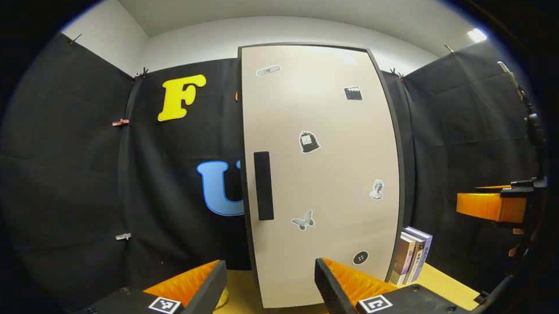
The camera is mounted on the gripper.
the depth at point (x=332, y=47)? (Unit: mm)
Somewhere near 424 mm.

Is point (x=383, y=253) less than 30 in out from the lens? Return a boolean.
true

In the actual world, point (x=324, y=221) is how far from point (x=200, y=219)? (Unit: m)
Best guess: 0.707 m.

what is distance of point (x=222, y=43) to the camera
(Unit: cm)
It's roughly 100.9 cm from the lens.

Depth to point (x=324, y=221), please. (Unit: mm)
The depth is 364 mm.

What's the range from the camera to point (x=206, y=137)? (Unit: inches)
35.0 in from the camera.

